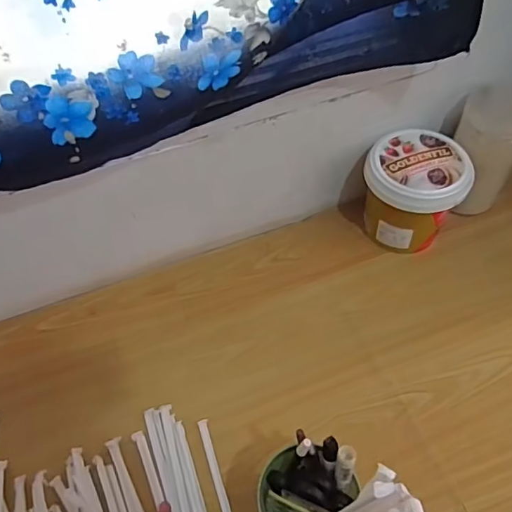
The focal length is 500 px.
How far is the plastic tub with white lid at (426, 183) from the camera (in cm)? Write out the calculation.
Edges: (416, 129), (416, 252)
Real span ≈ 16.9 cm
Span in the image = 252 − 129 = 123 px
Distance = focal length × real span ÷ span in the image = 500 × 16.9 ÷ 123 = 68.7 cm
